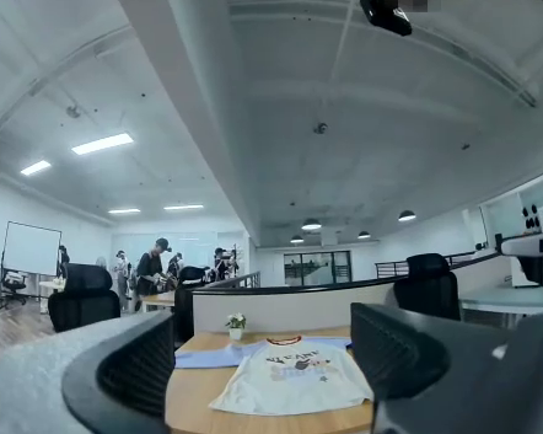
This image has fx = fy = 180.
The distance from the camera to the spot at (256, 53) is 1.89 m.
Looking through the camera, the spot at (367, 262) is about 7.00 m away.
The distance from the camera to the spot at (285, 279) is 6.53 m.
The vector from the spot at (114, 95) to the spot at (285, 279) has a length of 6.84 m.
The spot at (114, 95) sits 2.05 m from the camera.
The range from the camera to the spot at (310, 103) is 2.73 m.
